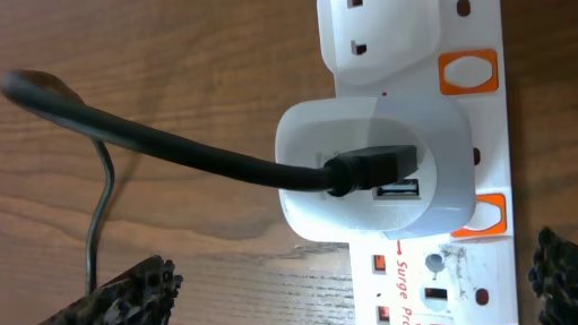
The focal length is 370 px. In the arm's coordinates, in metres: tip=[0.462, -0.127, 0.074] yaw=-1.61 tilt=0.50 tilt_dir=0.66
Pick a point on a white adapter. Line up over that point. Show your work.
White adapter: pixel (423, 206)
Going straight down, the gripper lands at: (364, 246)
Error right in the image ~ 0.019 m
Error up in the image ~ 0.016 m
Image right, in the arm's axes = (cos(yaw), sin(yaw)) = (cos(-1.61), sin(-1.61)) = (-0.039, -0.999)
Image up, in the arm's axes = (-sin(yaw), cos(yaw)) = (0.999, -0.039)
Move = error right * image right + error up * image up = 0.019 * (-0.039, -0.999) + 0.016 * (0.999, -0.039) = (0.015, -0.020) m
New position = tip + move = (0.462, -0.127) + (0.015, -0.020) = (0.477, -0.147) m
Distance to move = sqrt(0.015**2 + (-0.020)**2) = 0.025 m
Lined up to begin with (within 0.02 m)? 0.025 >= 0.02, so no
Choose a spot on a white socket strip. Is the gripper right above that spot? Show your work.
White socket strip: pixel (411, 28)
Going straight down, the gripper lands at: (364, 246)
Error right in the image ~ 0.011 m
Error up in the image ~ 0.074 m
Image right, in the arm's axes = (cos(yaw), sin(yaw)) = (cos(-1.61), sin(-1.61)) = (-0.039, -0.999)
Image up, in the arm's axes = (-sin(yaw), cos(yaw)) = (0.999, -0.039)
Move = error right * image right + error up * image up = 0.011 * (-0.039, -0.999) + 0.074 * (0.999, -0.039) = (0.073, -0.014) m
New position = tip + move = (0.462, -0.127) + (0.073, -0.014) = (0.535, -0.141) m
Distance to move = sqrt(0.073**2 + (-0.014)**2) = 0.074 m
Lined up (within 0.02 m)? 0.074 >= 0.02, so no
